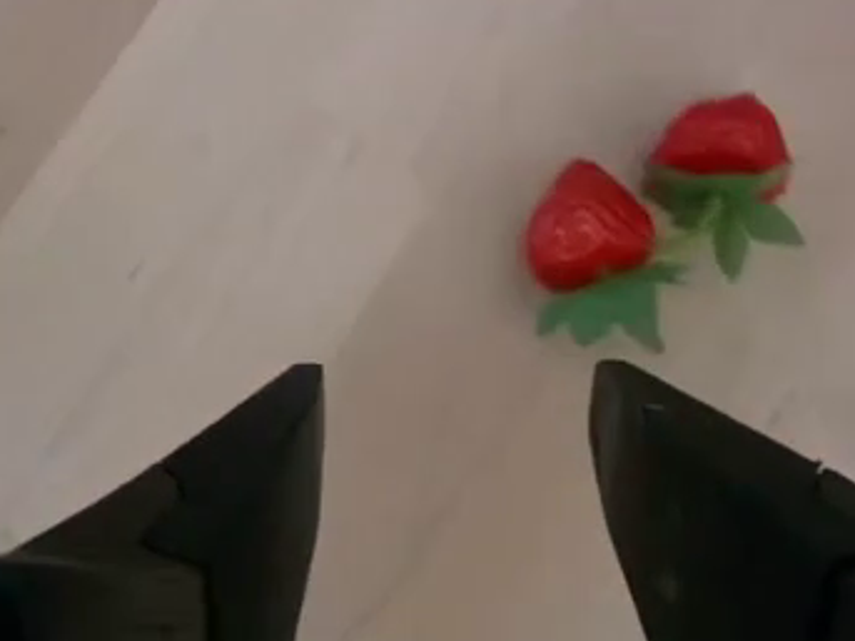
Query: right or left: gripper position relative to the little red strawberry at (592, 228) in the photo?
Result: Left
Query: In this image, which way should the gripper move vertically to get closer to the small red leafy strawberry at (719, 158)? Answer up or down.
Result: Up
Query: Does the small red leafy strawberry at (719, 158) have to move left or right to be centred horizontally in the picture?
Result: Left
